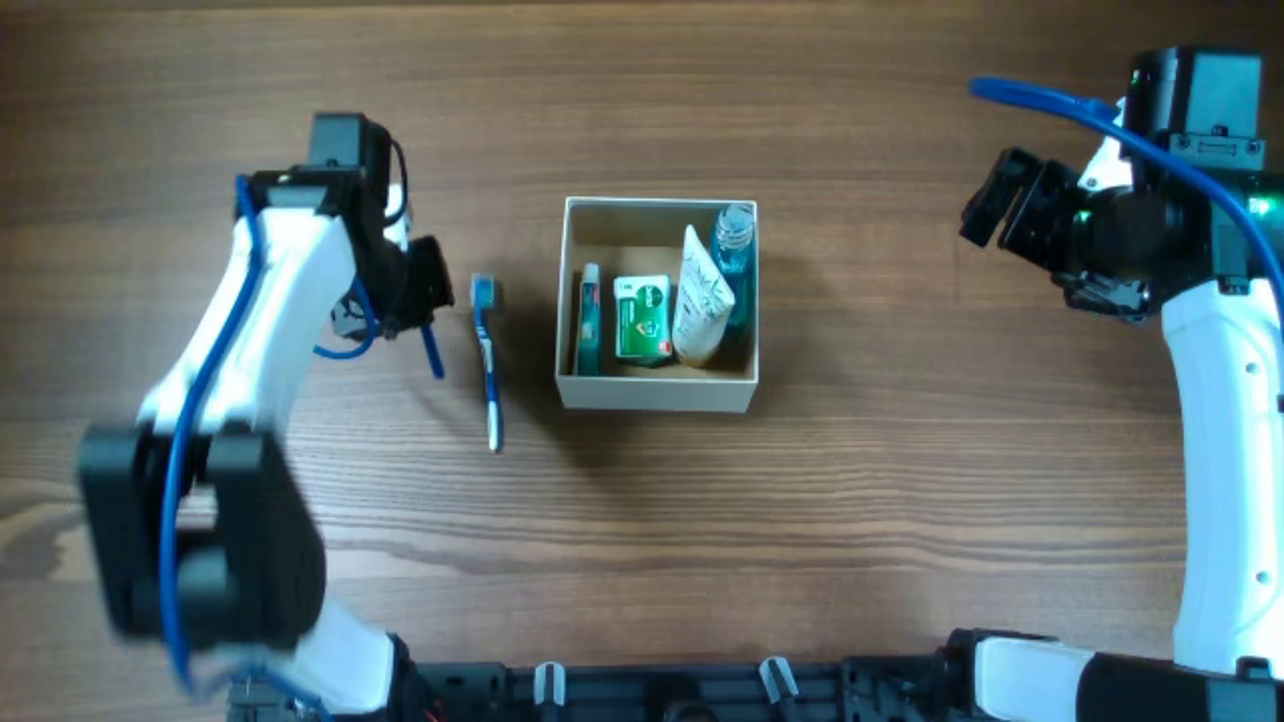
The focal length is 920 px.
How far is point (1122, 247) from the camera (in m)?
0.493
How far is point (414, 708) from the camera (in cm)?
71.2
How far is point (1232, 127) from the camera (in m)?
0.481
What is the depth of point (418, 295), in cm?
78.0
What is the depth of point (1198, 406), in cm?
44.1
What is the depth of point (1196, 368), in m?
0.441
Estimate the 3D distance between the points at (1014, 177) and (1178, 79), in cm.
13.7
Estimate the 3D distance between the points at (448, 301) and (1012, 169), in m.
0.450
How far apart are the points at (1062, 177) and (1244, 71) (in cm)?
13.5
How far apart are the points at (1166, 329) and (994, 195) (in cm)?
19.0
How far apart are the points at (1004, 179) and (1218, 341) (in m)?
0.230
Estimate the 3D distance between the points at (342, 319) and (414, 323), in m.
0.060
